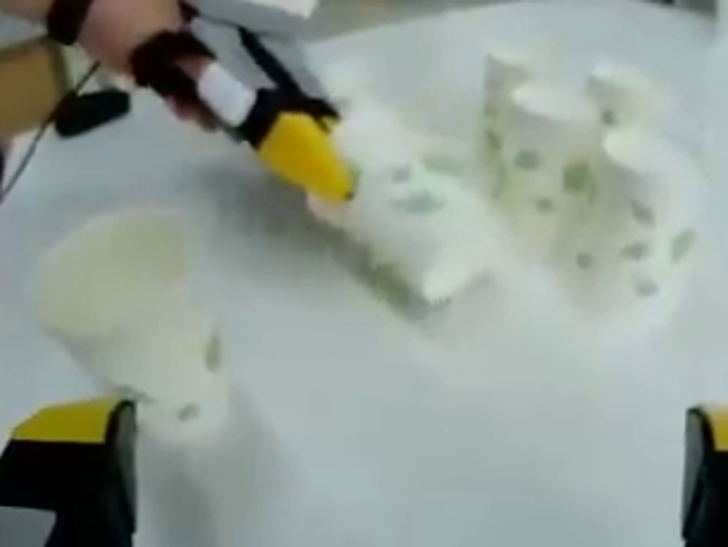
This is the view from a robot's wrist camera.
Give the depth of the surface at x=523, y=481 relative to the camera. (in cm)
17.7
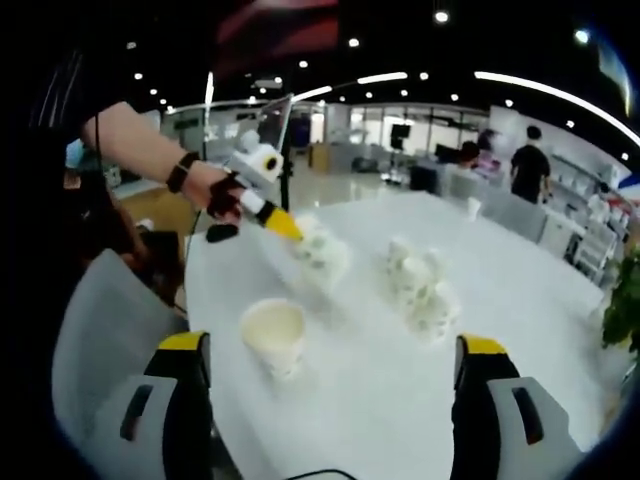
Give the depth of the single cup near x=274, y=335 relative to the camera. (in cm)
20.8
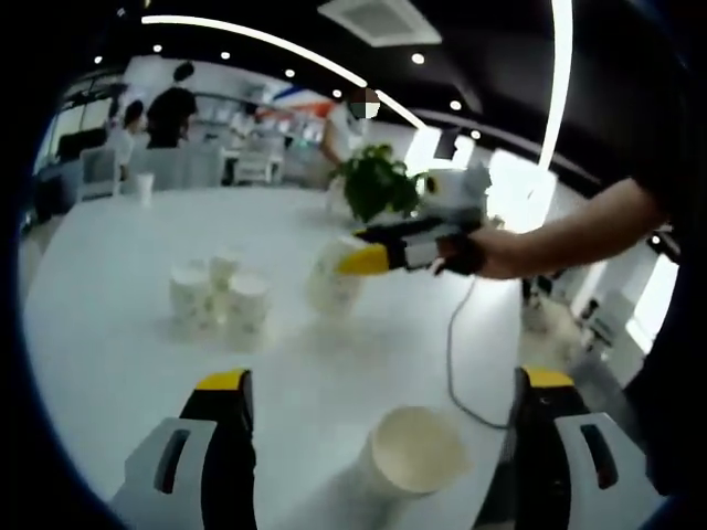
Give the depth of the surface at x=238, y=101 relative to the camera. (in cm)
294.0
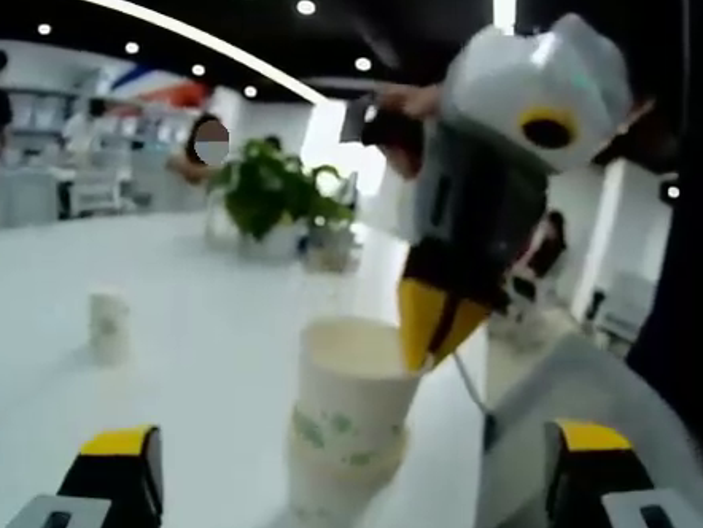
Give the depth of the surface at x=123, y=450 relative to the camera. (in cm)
7.0
